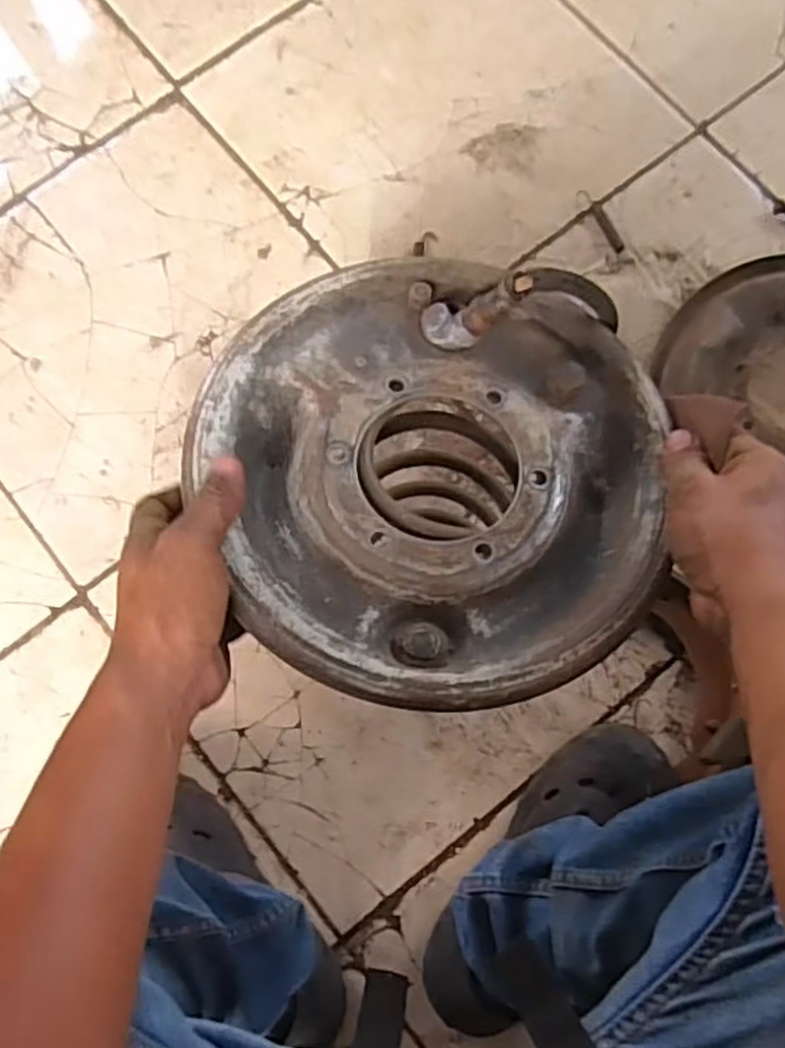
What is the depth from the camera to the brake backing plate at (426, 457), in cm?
43.1
